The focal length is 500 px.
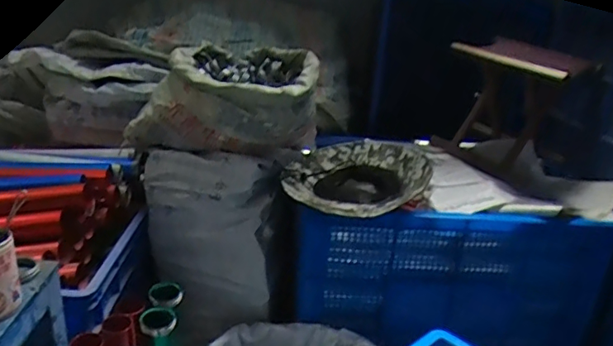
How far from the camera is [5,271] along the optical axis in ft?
2.19

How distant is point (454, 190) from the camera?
1.14m

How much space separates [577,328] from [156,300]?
3.006 feet

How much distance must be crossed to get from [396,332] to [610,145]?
62.5cm

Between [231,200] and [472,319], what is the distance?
2.118 feet

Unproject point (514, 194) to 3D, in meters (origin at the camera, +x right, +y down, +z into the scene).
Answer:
(0.445, 0.047, 1.078)

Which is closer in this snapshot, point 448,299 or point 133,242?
point 133,242

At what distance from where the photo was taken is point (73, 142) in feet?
4.62

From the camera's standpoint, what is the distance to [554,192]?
44.53 inches

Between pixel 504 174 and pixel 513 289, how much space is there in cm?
27.0

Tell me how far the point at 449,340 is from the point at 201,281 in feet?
2.05

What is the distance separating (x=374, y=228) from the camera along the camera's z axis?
43.81 inches

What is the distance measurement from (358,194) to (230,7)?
879 millimetres

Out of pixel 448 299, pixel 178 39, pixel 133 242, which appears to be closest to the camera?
pixel 133 242

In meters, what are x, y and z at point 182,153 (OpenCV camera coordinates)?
(-0.293, -0.046, 1.188)

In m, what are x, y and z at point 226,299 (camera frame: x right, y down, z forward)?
(-0.196, 0.309, 1.236)

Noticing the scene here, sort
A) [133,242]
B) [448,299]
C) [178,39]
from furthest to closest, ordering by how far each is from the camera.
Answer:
1. [178,39]
2. [448,299]
3. [133,242]

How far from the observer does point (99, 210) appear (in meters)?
1.13

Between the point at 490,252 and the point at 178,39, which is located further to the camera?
the point at 178,39

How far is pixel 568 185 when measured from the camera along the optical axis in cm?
110.6

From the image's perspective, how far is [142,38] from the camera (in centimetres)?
144.0

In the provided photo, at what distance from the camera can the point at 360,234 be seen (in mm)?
1126

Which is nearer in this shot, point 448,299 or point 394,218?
point 394,218
